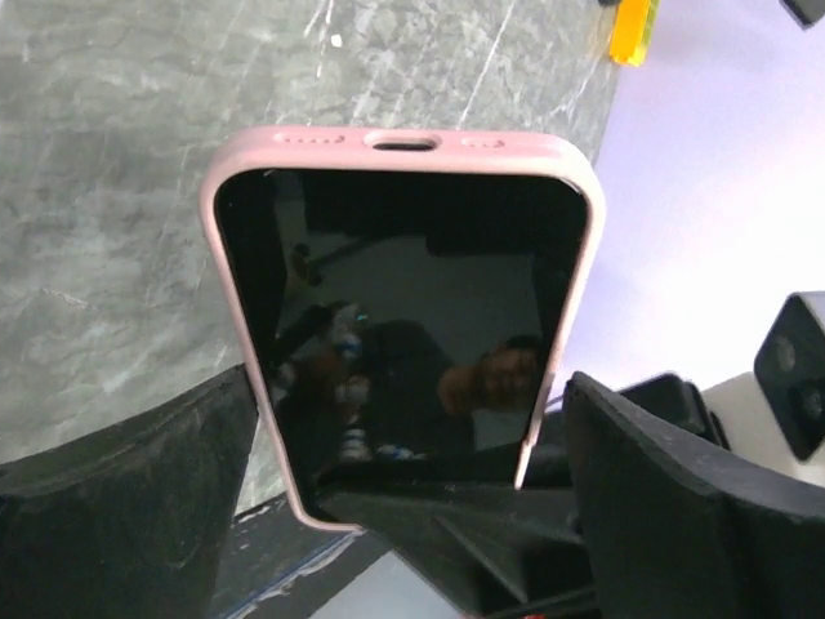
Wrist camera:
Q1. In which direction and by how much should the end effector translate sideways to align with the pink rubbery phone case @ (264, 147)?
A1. From here, 0.022 meters to the left.

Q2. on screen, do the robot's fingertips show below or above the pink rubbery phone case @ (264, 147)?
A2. The robot's fingertips appear below the pink rubbery phone case @ (264, 147) in the camera image.

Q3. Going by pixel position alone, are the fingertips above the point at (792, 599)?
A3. Yes.

